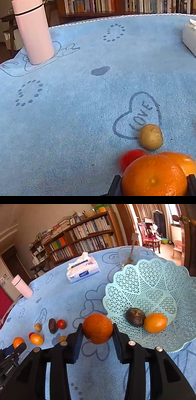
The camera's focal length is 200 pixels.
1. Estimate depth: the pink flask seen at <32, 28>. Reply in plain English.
The pink flask seen at <32, 28> sits 382 mm from the camera.
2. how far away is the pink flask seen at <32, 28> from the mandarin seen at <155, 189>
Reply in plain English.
The real-world distance between the mandarin seen at <155, 189> and the pink flask seen at <32, 28> is approximately 392 mm.
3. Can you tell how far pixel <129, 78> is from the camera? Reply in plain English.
In this image, the depth of pixel <129, 78> is roughly 298 mm.
